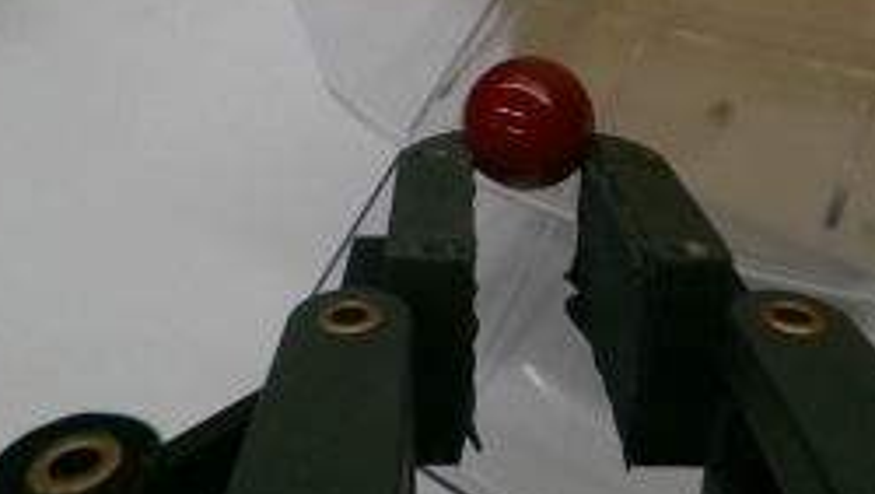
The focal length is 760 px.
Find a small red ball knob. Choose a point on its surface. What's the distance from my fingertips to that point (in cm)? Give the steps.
Where the fingertips would meet: at (524, 194), depth ≈ 11.2 cm
Small red ball knob: at (526, 117), depth ≈ 10.1 cm
Ahead = object depth - fingertip depth = 10.1 - 11.2 = -1.1 cm
Right of the fingertips ≈ -0.1 cm
Down from the fingertips ≈ -1.1 cm
Straight-line distance = √(ahead² + right² + down²) = √((-1.1)² + (-0.1)² + (-1.1)²) = 1.6 cm
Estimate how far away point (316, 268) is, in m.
0.26
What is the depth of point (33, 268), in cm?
28.2
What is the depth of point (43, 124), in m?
0.34
